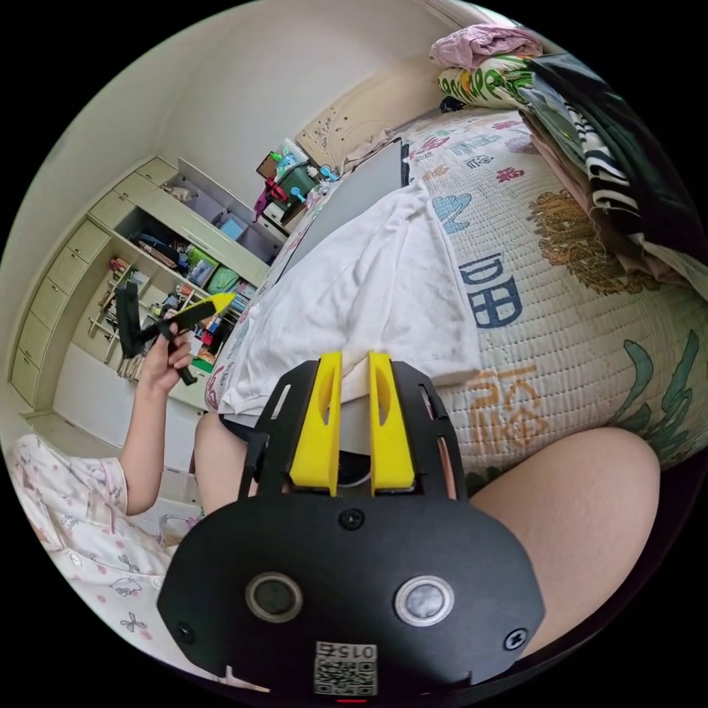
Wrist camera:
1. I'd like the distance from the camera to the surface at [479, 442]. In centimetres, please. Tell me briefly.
The camera depth at the surface at [479, 442] is 15.2 cm.
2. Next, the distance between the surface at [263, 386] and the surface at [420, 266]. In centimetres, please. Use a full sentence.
The actual distance between the surface at [263, 386] and the surface at [420, 266] is close to 31.8 cm.
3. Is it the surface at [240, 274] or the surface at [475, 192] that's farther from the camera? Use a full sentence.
In this photo, of the surface at [240, 274] and the surface at [475, 192], the more distant one is the surface at [240, 274].
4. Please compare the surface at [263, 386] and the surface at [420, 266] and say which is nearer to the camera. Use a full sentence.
In this photo, of the surface at [263, 386] and the surface at [420, 266], the one closer to the camera is the surface at [420, 266].
